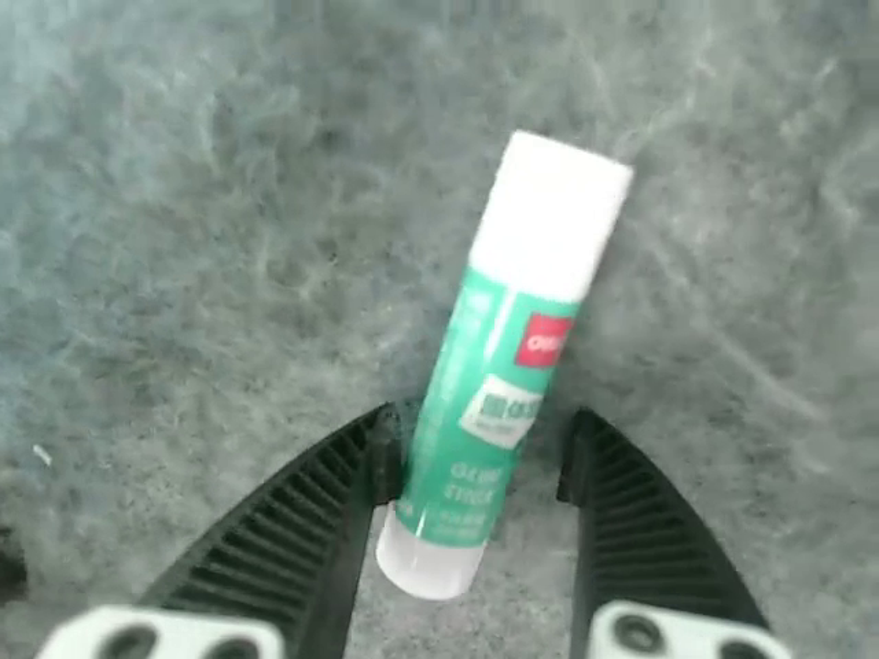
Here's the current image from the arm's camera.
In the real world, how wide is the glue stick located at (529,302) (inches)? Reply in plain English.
Probably around 0.9 inches.
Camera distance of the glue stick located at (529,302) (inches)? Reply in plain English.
It's 4.5 inches away.
